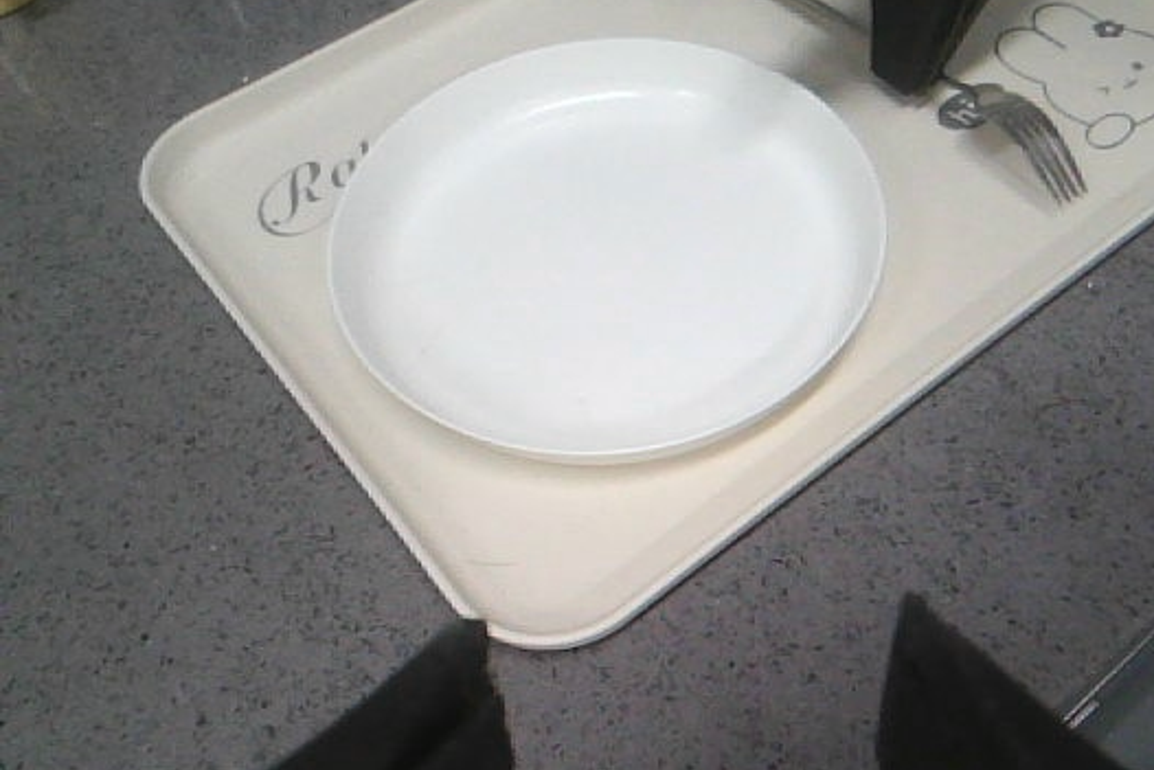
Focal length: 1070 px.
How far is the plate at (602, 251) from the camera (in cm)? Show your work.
Physical size ≈ 18.3 cm
Edges: (330, 251), (883, 251)
Size in pixels = 883 − 330 = 553 px
Depth = focal length × physical size / size in pixels = 1070 × 18.3 / 553 = 35.4 cm
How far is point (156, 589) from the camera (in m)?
0.31
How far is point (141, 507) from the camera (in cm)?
32.8
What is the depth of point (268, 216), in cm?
39.0
